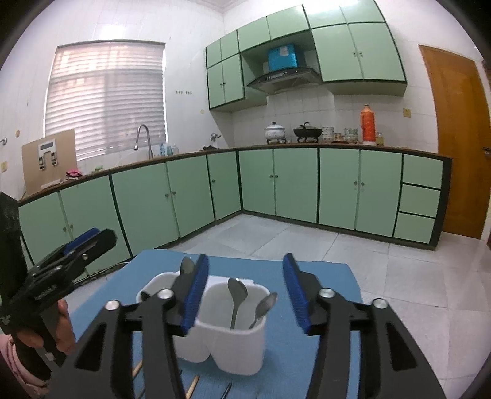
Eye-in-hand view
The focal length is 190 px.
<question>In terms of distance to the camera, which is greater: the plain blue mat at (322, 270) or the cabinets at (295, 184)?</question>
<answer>the cabinets</answer>
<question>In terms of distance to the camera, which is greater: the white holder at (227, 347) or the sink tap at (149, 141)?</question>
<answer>the sink tap</answer>
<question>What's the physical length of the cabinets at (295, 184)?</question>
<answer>about 68.0 cm</answer>
